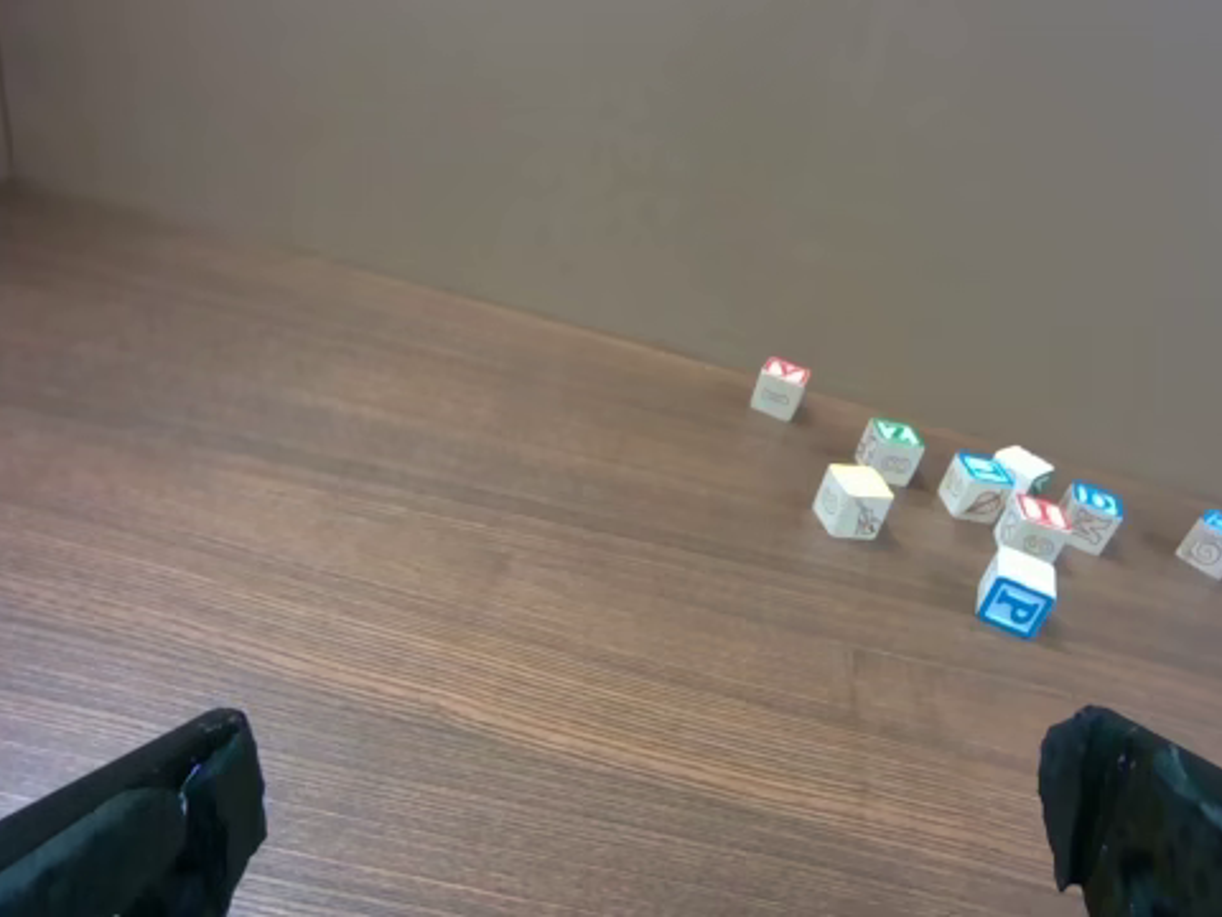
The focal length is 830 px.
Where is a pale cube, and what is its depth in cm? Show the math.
Position in the image: (854, 495)
Endpoints: (839, 537), (867, 466)
Size in pixels = √((867 − 839)² + (537 − 466)²) = 76 px
Physical size ≈ 4.3 cm
Depth = focal length × physical size ÷ size in pixels = 830 × 4.3 ÷ 76 = 47.0 cm
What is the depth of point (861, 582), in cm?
43.4
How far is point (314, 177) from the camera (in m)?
0.60
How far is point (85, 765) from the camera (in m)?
0.25
